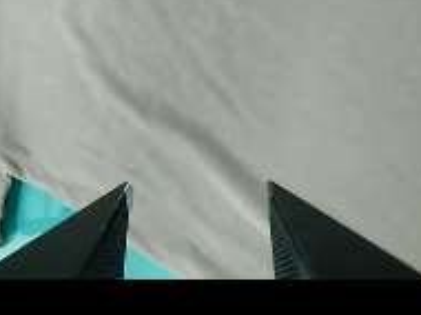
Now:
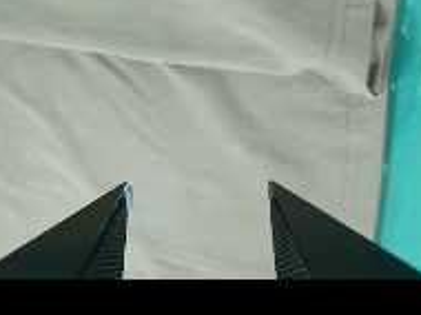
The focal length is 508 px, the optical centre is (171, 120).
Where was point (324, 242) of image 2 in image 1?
on the gripper
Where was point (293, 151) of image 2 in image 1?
out of view
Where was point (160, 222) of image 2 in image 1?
hidden
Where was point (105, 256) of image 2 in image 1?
on the gripper
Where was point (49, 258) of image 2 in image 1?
on the gripper
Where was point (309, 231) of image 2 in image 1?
on the gripper
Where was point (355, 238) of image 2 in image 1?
on the gripper
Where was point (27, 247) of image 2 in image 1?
on the gripper
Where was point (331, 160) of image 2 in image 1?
out of view
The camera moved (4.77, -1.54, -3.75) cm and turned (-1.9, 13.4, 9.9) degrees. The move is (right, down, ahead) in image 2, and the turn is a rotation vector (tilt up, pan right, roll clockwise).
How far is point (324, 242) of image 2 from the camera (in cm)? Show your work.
In image 1: it moves with the camera, so can't triangulate
Depth by eye ~ 11.9 cm
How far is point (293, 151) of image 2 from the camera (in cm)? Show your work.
In image 1: out of view, so can't triangulate
Depth by eye ~ 33.4 cm
